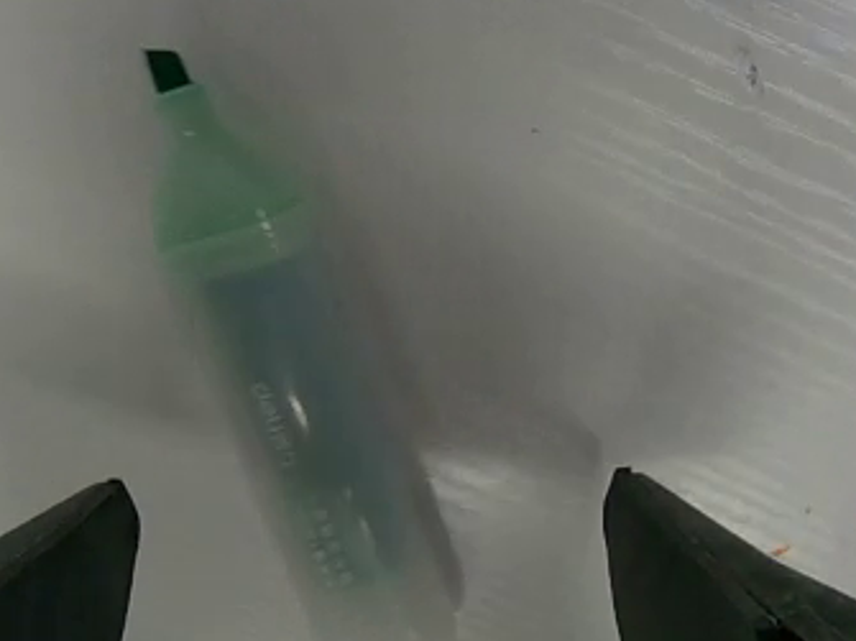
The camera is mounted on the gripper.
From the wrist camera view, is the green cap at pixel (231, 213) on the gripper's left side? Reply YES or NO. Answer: YES
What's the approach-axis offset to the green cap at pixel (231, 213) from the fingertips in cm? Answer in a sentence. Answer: The green cap at pixel (231, 213) is 2.9 centimetres ahead.
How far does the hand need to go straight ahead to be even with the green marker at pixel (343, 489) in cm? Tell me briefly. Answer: The green marker at pixel (343, 489): 0.8 centimetres.
